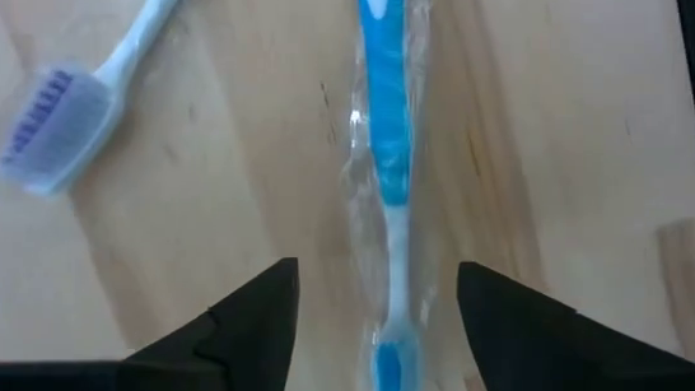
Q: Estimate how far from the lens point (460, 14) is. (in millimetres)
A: 129 mm
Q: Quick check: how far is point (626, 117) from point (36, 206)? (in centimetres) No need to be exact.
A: 20 cm
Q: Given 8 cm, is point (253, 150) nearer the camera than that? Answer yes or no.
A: No
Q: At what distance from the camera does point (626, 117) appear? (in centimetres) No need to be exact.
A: 13 cm
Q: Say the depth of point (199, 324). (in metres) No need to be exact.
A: 0.07 m
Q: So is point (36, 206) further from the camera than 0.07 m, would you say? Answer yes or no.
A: Yes
